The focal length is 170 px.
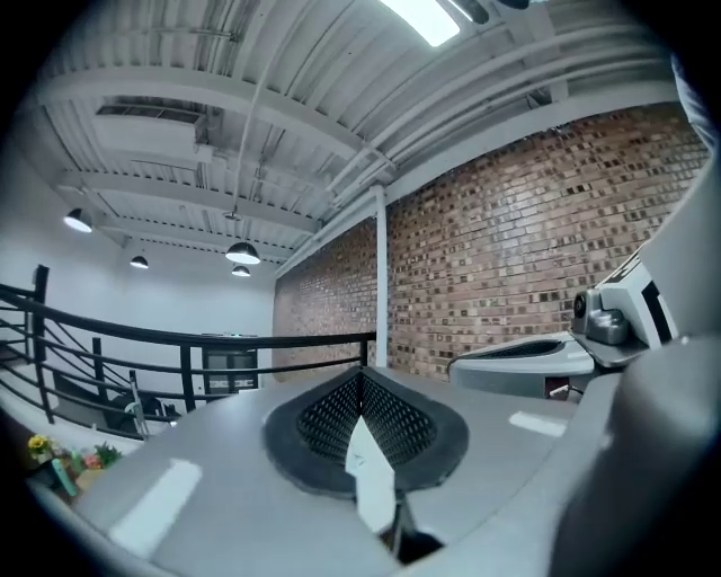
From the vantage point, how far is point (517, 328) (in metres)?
0.796

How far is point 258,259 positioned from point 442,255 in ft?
7.841

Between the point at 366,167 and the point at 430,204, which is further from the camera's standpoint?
the point at 366,167

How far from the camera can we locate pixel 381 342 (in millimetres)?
1441

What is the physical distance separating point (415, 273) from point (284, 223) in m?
2.499

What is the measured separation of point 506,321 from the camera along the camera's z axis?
2.807 ft

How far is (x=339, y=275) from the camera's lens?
245.2 cm

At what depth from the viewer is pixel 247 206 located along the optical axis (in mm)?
2378

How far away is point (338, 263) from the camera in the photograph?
252.8 centimetres

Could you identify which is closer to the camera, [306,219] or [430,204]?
[430,204]

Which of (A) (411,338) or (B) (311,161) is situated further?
(B) (311,161)

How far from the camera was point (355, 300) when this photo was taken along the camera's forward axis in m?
2.082

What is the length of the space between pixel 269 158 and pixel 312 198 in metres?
0.944

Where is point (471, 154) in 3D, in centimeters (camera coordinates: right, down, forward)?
(92.4, -111.1, 106.4)

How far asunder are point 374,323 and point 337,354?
85.1 cm

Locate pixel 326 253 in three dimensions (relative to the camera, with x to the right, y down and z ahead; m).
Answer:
(-0.614, -0.604, 2.927)

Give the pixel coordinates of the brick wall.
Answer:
(530, 237)

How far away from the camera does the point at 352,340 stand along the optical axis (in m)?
1.478
